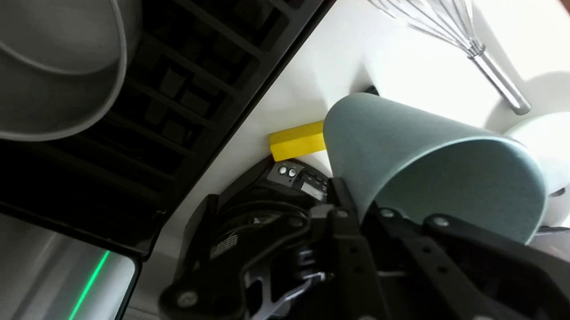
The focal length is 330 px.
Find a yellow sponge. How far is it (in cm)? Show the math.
Position in the image: (297, 141)
Edge pixels: (294, 127), (301, 155)
Apparent span = √((301 − 294)² + (155 − 127)²) = 29 px
Actual span ≈ 3.6 cm
Distance = focal length × actual span / apparent span = 330 × 3.6 / 29 = 41.0 cm
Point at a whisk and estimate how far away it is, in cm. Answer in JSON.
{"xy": [440, 18], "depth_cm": 34.0}
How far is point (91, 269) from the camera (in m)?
0.37
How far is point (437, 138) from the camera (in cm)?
13.1
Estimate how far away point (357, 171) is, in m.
0.15
